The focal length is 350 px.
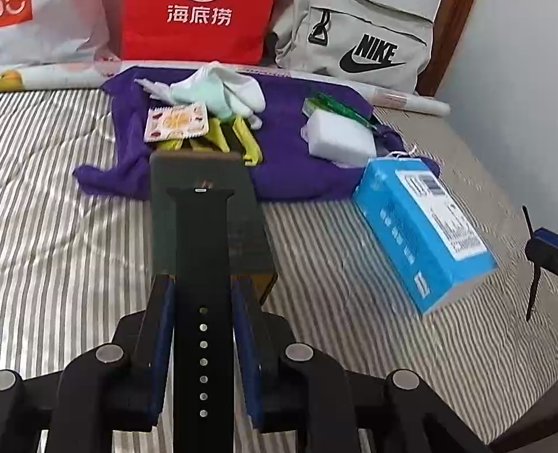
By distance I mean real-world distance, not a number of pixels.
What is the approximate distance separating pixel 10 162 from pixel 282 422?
1.189 feet

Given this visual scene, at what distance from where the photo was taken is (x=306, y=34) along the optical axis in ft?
1.70

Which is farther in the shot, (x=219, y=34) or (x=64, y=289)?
(x=219, y=34)

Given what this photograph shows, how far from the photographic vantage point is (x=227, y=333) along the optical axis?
11.8 centimetres

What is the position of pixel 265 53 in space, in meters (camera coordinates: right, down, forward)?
(-0.013, -0.309, 0.584)

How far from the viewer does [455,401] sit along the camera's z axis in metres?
0.26

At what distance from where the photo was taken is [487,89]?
66.8 cm

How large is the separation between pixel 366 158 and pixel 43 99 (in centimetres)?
41.6

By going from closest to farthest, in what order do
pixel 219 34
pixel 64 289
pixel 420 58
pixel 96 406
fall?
pixel 96 406 → pixel 64 289 → pixel 219 34 → pixel 420 58

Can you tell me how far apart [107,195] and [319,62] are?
411 mm

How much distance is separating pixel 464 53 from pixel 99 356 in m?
0.92

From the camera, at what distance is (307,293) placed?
293 mm

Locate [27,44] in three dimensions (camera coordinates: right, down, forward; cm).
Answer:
(-30.7, -23.0, 31.7)

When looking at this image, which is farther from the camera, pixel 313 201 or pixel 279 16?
pixel 279 16

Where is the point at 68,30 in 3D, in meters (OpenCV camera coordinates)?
(-0.262, -0.255, 0.343)

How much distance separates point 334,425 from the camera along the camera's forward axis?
6.2 cm

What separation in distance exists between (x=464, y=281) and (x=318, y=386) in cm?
25.8

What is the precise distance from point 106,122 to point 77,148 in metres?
0.06

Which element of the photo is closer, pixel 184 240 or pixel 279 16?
pixel 184 240

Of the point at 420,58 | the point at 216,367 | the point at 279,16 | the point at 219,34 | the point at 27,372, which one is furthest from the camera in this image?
the point at 420,58

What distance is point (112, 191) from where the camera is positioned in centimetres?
28.9

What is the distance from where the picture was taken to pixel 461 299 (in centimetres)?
33.9

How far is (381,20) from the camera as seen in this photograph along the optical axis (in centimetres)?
53.8
